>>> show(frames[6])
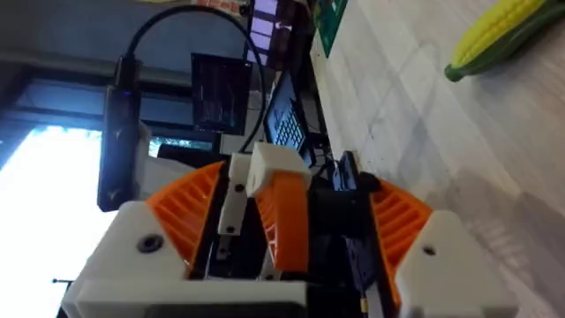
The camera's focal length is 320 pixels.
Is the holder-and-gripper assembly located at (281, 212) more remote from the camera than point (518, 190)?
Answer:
No.
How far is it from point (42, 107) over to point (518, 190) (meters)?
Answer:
3.71
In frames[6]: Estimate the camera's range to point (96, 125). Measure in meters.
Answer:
3.09
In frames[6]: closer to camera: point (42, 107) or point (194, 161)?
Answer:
point (194, 161)
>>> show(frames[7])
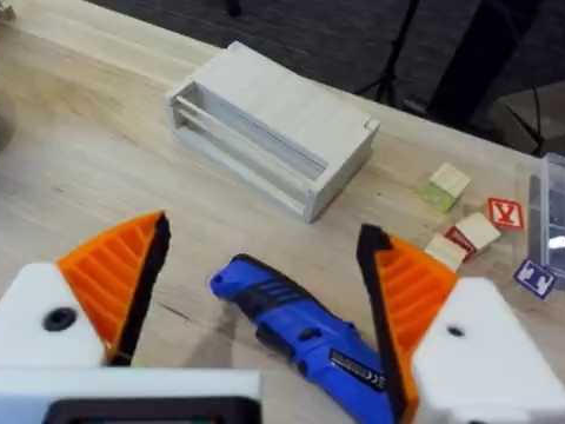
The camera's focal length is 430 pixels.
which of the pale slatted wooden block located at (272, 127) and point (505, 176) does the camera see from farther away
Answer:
point (505, 176)
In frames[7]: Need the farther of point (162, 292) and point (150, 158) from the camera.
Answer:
point (150, 158)
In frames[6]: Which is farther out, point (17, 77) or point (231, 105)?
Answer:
point (17, 77)
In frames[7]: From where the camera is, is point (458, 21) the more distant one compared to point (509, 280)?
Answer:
Yes.
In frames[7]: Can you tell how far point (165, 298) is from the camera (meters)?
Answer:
0.37
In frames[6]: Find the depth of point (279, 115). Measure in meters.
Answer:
0.99
